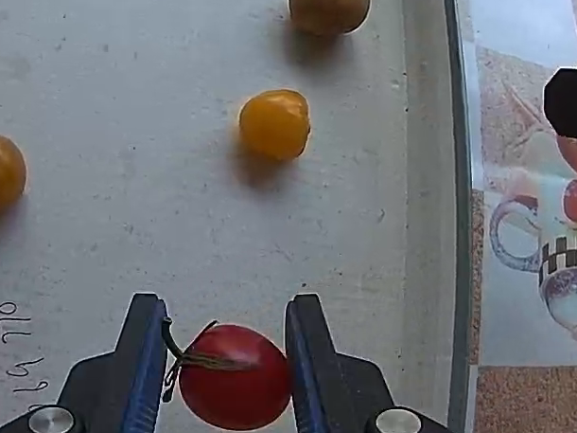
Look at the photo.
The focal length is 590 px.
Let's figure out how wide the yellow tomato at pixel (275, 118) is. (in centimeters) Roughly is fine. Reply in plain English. The breadth of the yellow tomato at pixel (275, 118) is about 2 cm.
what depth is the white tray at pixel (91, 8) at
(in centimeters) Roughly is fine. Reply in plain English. From the lens, the white tray at pixel (91, 8) is about 19 cm away.
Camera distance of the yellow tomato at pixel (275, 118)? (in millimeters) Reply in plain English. The yellow tomato at pixel (275, 118) is at a depth of 172 mm.
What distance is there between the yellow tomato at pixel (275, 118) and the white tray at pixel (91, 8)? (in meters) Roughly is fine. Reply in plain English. The segment joining the yellow tomato at pixel (275, 118) and the white tray at pixel (91, 8) has a length of 0.08 m.
